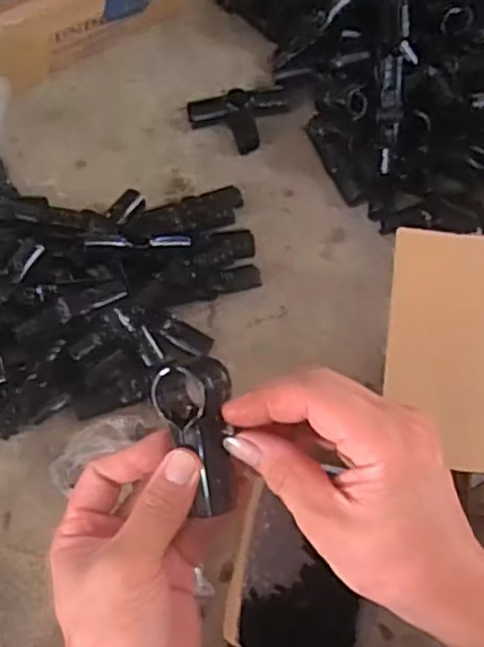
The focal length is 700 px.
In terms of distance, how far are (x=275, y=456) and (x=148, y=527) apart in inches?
2.81

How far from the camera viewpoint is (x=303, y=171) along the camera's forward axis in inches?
38.84

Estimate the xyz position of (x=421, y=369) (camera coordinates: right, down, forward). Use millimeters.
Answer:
(180, 49, 727)

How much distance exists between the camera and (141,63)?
1042mm

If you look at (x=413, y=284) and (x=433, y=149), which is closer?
(x=413, y=284)

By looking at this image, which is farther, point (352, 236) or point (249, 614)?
point (352, 236)

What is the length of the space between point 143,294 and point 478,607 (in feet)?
1.858

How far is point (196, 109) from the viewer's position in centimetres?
99.2

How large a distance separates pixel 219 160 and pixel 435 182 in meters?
0.278

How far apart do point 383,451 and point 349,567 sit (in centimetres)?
6.0

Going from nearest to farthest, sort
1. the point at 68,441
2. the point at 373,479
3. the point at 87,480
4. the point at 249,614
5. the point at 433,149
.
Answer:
the point at 373,479 → the point at 87,480 → the point at 249,614 → the point at 68,441 → the point at 433,149

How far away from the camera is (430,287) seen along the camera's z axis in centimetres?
74.5

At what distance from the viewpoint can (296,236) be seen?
0.930 metres

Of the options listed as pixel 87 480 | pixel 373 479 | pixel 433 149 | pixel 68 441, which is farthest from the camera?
pixel 433 149

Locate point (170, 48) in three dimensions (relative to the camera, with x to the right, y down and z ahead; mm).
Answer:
(-108, -394, 1062)

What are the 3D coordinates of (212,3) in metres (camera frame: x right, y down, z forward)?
(-0.048, -0.466, 1.094)

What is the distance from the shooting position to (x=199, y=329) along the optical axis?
0.871 m

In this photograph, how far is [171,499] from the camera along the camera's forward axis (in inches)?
13.49

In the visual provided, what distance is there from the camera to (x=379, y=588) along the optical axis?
325mm

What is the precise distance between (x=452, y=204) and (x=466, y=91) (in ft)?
0.472

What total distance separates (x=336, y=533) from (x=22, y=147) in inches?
32.02

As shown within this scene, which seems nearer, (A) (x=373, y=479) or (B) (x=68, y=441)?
(A) (x=373, y=479)

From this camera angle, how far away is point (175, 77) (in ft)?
3.357
